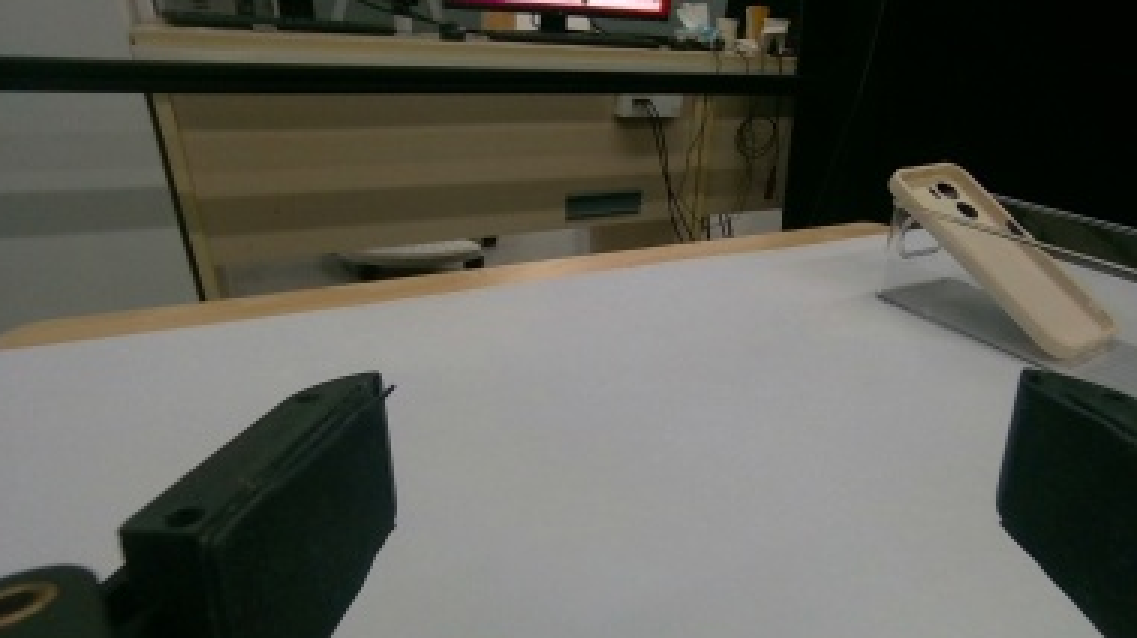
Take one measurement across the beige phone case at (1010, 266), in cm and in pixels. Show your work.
Real size ≈ 17.3 cm
Endpoints: (912, 168), (1095, 351)
Size in the image = √((1095 − 912)² + (351 − 168)²) = 259 px
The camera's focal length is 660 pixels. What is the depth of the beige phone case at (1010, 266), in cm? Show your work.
Depth = focal length × real size / size in the image = 660 × 17.3 / 259 = 44.1 cm
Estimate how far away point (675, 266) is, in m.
0.531
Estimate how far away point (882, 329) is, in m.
0.436
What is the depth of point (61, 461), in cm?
26.6
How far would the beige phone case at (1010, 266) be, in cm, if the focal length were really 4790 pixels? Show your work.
Depth = focal length × real size / size in the image = 4790 × 17.3 / 259 = 319.9 cm
